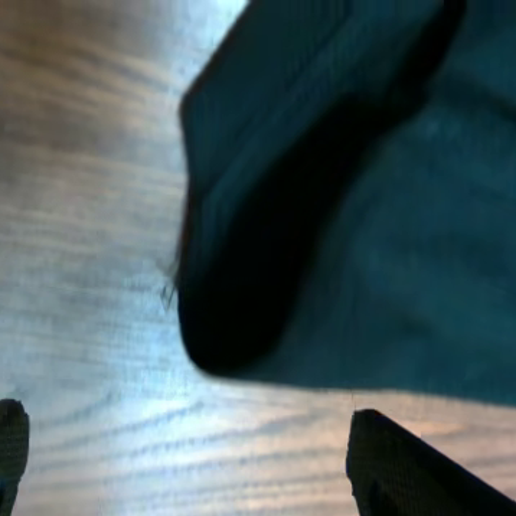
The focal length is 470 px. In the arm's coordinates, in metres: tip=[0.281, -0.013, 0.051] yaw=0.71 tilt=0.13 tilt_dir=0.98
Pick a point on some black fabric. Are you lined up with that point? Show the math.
Black fabric: pixel (415, 254)
Spot straight below the gripper: (165, 287)
Gap right in the image ≈ 0.085 m
Gap up in the image ≈ 0.009 m
Image right, in the arm's axes = (cos(yaw), sin(yaw)) = (cos(0.71), sin(0.71)) = (0.758, 0.652)
Image up, in the arm's axes = (-sin(yaw), cos(yaw)) = (-0.652, 0.758)
Move = gap right × image right + gap up × image up = 0.085 × (0.758, 0.652) + 0.009 × (-0.652, 0.758) = (0.059, 0.062) m
Target = tip + move = (0.281, -0.013) + (0.059, 0.062) = (0.340, 0.049) m
Distance to move = √(0.059² + 0.062²) = 0.086 m
Lined up (within 0.02 m)? 0.086 ≥ 0.02, so no
